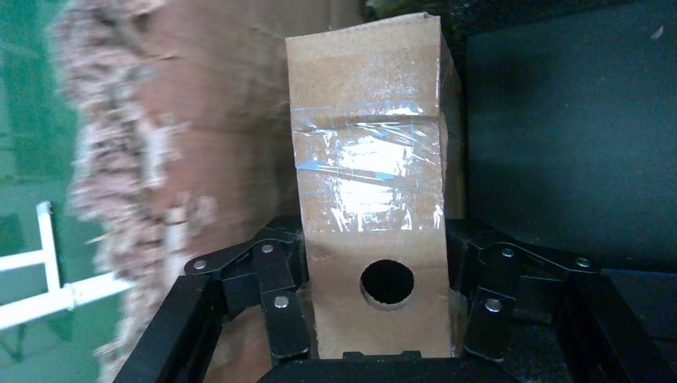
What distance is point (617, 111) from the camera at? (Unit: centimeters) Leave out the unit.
24.4

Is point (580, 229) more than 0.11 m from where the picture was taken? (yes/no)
yes

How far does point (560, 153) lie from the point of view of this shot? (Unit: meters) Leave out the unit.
0.264

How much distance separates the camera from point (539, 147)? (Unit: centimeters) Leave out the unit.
27.0

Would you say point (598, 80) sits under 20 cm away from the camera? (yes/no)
no

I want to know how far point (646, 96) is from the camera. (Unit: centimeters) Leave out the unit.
23.6

